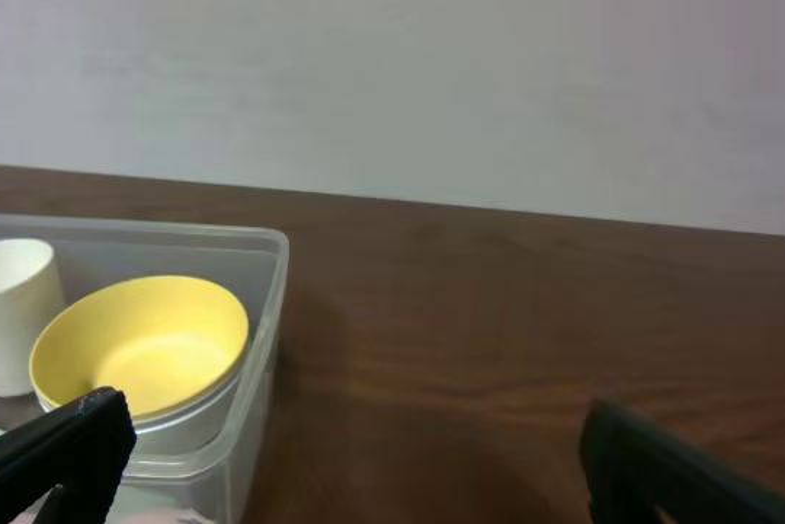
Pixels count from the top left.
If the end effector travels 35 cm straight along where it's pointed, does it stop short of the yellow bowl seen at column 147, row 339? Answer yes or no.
No.

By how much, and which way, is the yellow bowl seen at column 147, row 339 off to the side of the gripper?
About 14.2 cm to the left.

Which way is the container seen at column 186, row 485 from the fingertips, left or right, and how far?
It's 6.6 cm to the left.

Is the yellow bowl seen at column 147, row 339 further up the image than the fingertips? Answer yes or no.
Yes.

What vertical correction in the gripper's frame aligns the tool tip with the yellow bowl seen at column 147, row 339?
The gripper should go 11.5 cm down.

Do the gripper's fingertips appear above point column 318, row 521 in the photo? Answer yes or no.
Yes.

